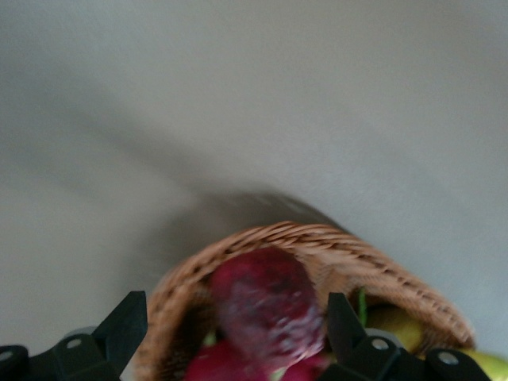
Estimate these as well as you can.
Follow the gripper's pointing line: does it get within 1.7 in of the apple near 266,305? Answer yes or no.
Yes.

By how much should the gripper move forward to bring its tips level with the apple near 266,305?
About 39 mm.

